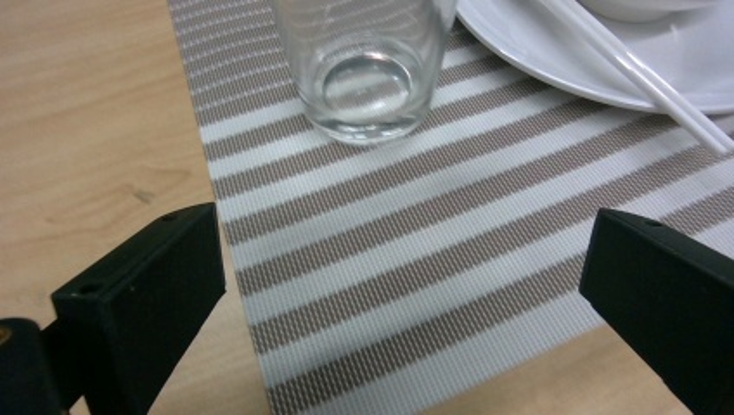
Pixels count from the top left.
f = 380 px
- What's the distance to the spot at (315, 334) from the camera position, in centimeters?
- Around 13.6cm.
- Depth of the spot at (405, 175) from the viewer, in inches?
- Around 6.6in.
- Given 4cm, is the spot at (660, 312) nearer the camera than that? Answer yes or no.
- No.
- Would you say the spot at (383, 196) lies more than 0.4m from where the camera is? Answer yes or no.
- No.
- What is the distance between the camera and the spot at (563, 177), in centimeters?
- Around 16.5cm.
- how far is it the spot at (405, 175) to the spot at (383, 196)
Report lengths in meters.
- Around 0.015m.
